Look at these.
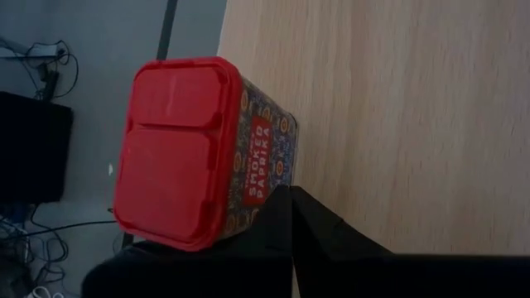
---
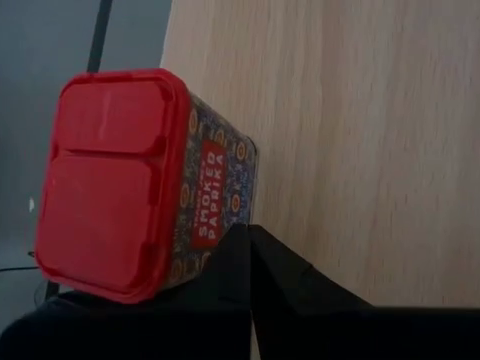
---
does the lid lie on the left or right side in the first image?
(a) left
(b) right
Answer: a
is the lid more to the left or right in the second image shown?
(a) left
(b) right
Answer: a
